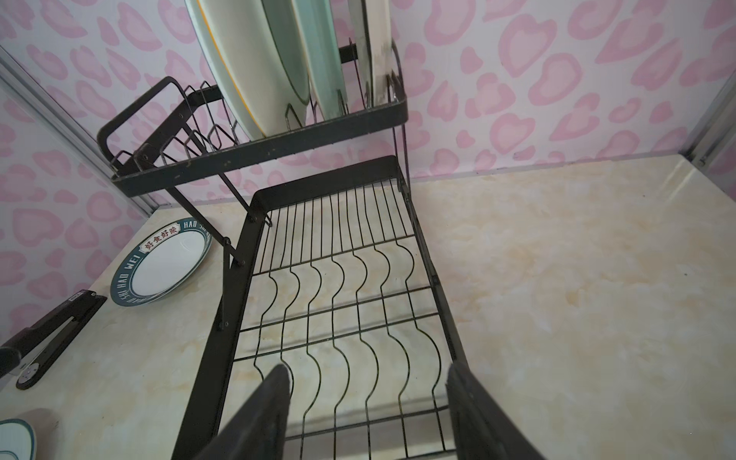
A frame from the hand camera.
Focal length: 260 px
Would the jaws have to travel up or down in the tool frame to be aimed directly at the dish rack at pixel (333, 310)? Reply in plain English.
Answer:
For pointing at the dish rack at pixel (333, 310), the required vertical shift in the tool frame is down.
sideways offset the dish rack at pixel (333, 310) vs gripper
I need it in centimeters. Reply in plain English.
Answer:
Relative to the jaws, the side-to-side position of the dish rack at pixel (333, 310) is 4.1 cm left.
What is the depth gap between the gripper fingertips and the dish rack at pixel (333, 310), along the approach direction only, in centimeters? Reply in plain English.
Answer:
Along where the gripper points, the separation between its tips and the dish rack at pixel (333, 310) is 21.1 cm.
